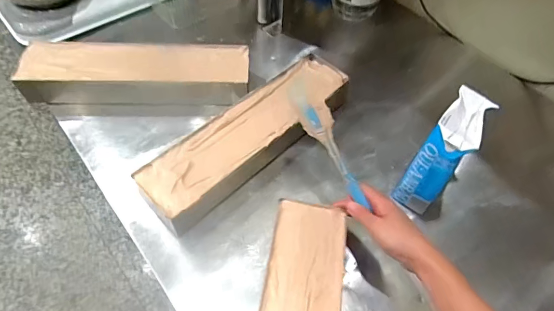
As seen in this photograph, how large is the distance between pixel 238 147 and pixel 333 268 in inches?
9.17

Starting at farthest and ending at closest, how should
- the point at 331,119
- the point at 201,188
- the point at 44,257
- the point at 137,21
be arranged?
the point at 44,257, the point at 137,21, the point at 201,188, the point at 331,119

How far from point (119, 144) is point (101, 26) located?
33.6cm

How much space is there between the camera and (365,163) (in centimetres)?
66.0

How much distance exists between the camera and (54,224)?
1.430m

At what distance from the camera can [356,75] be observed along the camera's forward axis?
91.2 centimetres

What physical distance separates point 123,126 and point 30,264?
97.7 centimetres

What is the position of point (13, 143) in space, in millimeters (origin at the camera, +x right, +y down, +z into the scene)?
(-1141, -53, 1659)

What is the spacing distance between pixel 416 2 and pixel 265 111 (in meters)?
0.536

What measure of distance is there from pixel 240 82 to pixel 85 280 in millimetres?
1028

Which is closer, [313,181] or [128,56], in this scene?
[313,181]

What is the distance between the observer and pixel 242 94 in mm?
691

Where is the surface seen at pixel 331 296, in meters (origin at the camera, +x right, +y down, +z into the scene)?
(0.069, 0.177, 0.472)

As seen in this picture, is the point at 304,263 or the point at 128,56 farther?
the point at 128,56

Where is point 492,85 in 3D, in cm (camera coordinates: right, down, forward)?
(48.3, -15.8, 82.9)

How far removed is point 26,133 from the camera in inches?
66.21

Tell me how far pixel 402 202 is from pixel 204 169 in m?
0.321

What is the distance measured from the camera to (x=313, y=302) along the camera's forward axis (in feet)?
1.540

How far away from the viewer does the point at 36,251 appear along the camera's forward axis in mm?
1371

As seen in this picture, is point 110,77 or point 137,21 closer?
point 110,77

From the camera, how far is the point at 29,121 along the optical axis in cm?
170.6

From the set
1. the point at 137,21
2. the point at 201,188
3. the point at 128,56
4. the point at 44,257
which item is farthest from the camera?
the point at 44,257

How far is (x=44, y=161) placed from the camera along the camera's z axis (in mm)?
1601
